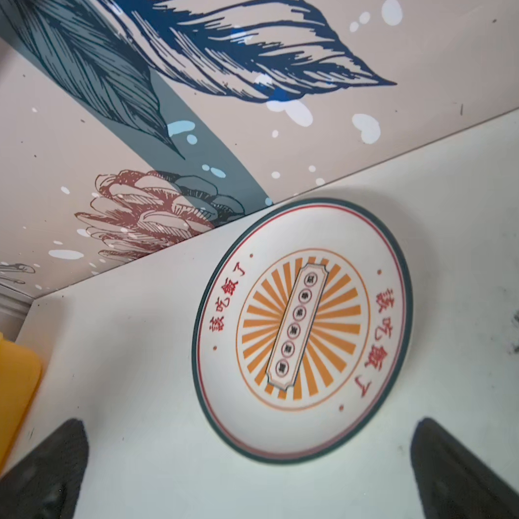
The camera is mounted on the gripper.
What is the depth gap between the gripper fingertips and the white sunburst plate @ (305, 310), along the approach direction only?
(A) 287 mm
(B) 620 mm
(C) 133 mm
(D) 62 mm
C

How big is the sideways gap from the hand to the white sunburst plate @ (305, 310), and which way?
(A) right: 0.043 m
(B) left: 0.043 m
A

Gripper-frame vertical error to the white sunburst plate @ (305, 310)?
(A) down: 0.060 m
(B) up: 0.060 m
A

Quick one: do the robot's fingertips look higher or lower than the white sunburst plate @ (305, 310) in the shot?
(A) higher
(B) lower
B

